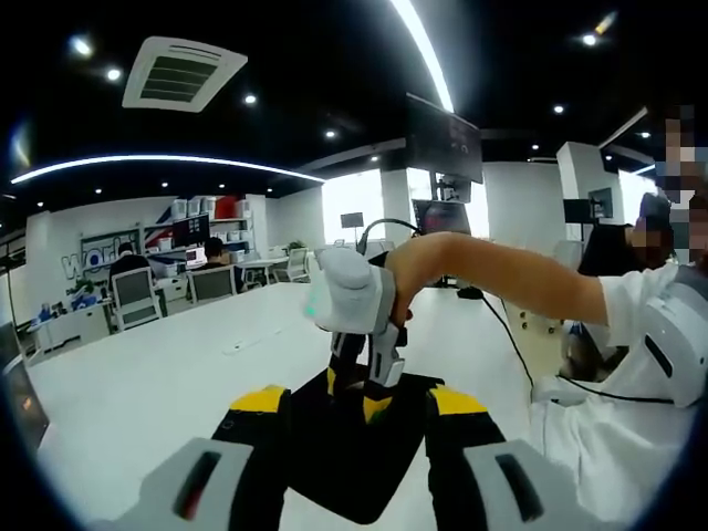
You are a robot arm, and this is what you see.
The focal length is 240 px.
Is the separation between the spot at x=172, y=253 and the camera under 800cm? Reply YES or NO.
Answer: YES
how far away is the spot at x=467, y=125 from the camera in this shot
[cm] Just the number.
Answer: 90.5
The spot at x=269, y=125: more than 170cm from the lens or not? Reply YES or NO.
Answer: YES
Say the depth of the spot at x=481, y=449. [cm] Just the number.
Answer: 5.5
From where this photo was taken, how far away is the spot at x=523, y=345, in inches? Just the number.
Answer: 65.3
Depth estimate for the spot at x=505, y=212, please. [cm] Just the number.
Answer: 372.7
